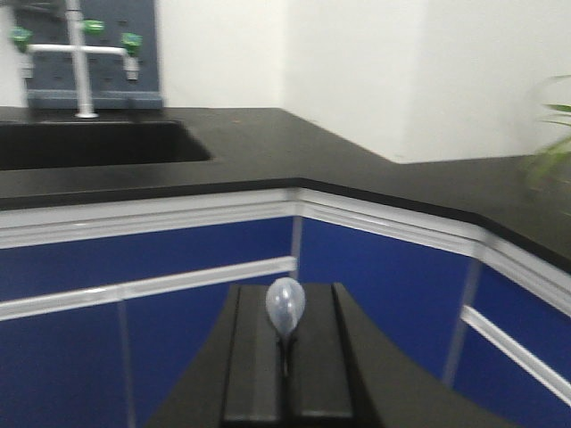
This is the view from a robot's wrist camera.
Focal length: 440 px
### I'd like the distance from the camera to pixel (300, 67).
~151 cm.

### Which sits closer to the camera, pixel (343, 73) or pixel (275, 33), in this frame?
Pixel (343, 73).

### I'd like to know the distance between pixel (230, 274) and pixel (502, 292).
~54 cm.

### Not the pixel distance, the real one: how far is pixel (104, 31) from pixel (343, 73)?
~74 cm.

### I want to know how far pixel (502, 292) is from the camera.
~79 cm.

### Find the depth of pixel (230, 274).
~97 cm.

